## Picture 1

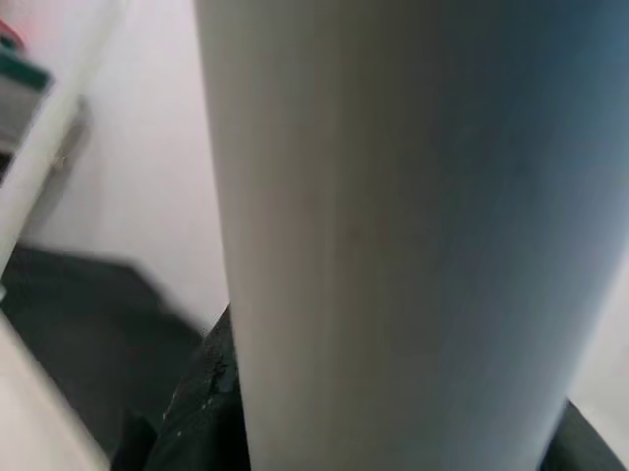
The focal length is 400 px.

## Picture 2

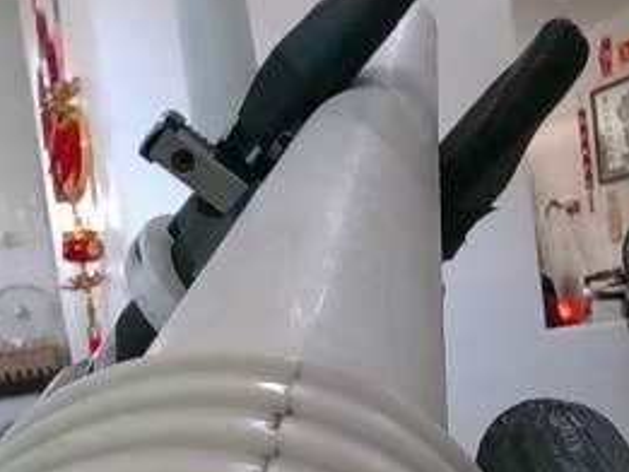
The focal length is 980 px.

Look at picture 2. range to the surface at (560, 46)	27 cm
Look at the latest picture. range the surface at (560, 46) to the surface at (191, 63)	11 cm
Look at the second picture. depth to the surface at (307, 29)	24 cm
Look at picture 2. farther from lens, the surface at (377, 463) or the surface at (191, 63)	The surface at (191, 63)
